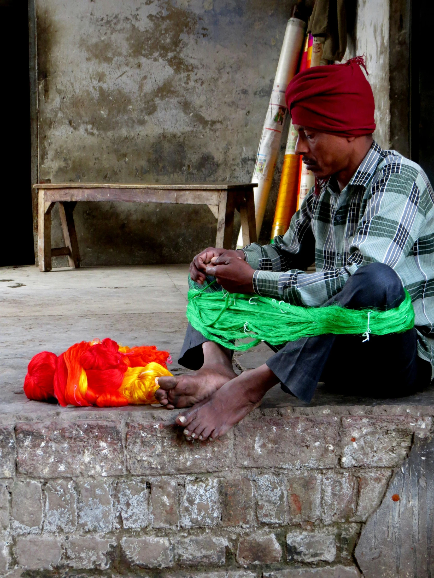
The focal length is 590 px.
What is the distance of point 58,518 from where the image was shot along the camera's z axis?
171cm

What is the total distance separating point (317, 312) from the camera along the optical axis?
1.59m

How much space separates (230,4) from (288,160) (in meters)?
1.74

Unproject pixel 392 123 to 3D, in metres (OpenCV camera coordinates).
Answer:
(1.26, -1.20, 4.23)

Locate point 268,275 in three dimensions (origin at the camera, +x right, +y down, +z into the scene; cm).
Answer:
(15, -4, 175)

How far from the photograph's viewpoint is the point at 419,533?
1.76 m

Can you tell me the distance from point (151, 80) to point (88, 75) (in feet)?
2.06

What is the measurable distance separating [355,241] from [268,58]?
4.98 meters

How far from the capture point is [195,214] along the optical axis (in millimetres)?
6289

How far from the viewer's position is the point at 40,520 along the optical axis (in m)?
1.70

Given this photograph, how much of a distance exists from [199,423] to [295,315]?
0.41 metres

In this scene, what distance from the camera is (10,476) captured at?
1698 millimetres

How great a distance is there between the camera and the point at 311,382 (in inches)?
63.4

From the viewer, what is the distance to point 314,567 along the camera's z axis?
5.82ft

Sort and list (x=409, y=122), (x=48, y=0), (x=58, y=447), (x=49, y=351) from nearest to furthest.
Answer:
(x=58, y=447), (x=49, y=351), (x=409, y=122), (x=48, y=0)

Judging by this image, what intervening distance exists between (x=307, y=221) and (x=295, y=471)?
2.84ft

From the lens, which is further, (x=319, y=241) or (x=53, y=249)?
(x=53, y=249)

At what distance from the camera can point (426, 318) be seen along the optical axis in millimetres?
1733

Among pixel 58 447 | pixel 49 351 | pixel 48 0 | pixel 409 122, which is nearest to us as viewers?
pixel 58 447

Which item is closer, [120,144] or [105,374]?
[105,374]

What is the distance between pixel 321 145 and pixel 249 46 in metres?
4.73

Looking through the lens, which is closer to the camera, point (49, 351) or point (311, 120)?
point (311, 120)

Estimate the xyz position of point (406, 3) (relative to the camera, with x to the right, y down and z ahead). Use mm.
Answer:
(1316, -1978, 4070)
